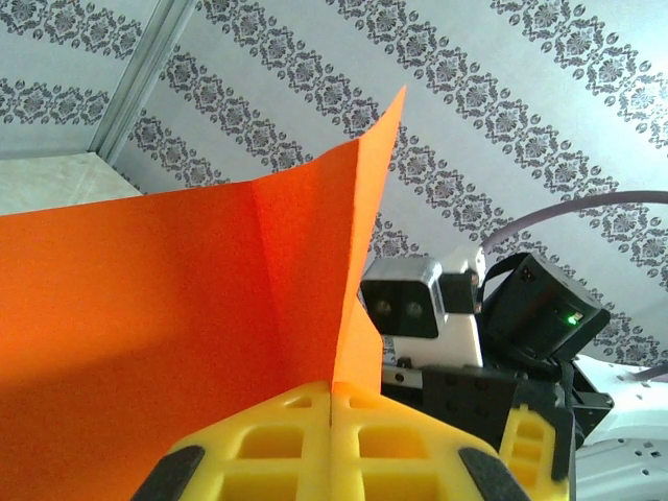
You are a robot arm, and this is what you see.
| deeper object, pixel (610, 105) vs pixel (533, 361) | Pixel (610, 105) |
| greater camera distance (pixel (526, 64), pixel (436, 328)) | Pixel (526, 64) |
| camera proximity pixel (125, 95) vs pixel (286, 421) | Pixel (286, 421) |
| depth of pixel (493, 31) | 59.1 cm |
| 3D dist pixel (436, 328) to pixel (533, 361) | 9.6 cm |
